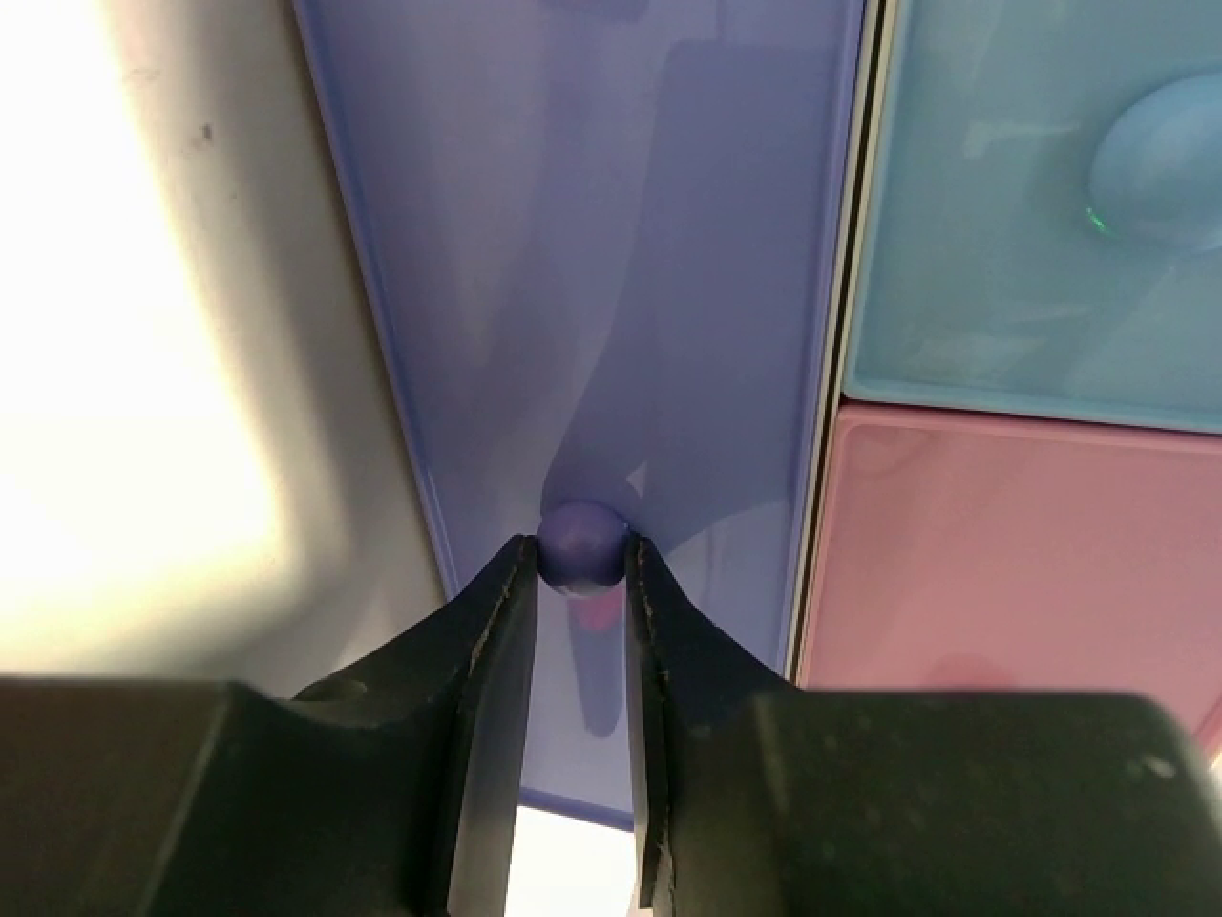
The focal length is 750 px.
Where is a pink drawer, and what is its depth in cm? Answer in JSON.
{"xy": [1003, 553], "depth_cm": 13.7}
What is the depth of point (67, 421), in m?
0.080
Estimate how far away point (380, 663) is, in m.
0.084
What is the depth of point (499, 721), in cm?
10.3
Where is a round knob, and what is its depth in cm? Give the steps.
Position in the image: (1156, 170)
Edges: (1155, 92), (1155, 243)
Apparent span = 243 − 92 = 151 px
Actual span ≈ 1.9 cm
Depth = focal length × actual span / apparent span = 750 × 1.9 / 151 = 9.4 cm
